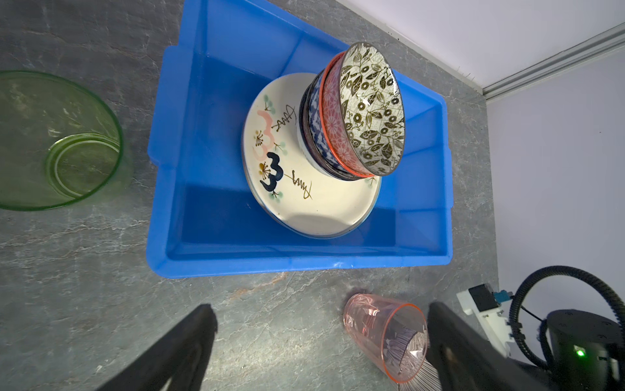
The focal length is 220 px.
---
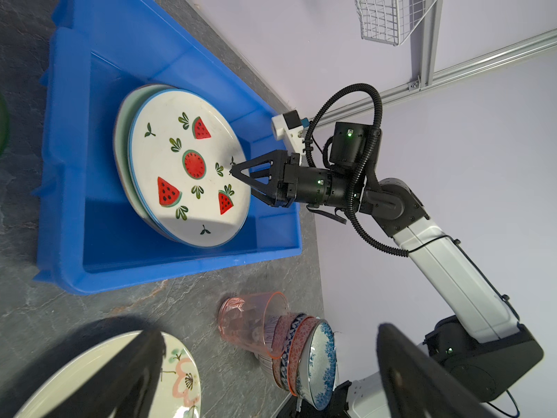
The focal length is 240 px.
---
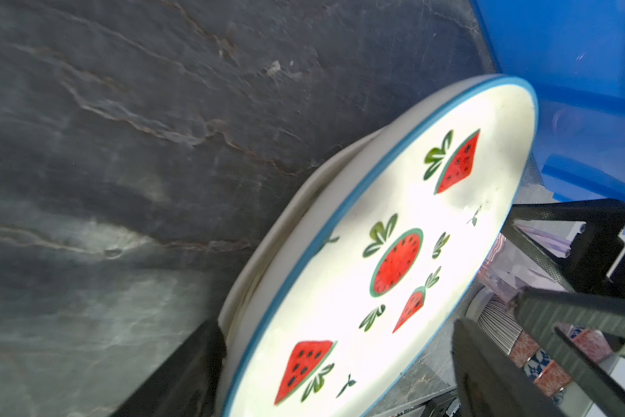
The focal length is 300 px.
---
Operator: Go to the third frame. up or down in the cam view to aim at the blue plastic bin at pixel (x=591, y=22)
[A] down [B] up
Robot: B
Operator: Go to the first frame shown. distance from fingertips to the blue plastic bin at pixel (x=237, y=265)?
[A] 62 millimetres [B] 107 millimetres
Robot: B
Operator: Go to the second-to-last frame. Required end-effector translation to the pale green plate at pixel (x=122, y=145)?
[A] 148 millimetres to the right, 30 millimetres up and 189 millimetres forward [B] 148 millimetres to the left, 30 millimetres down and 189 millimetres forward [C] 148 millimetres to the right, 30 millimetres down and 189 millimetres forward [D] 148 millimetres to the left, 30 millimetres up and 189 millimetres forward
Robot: D
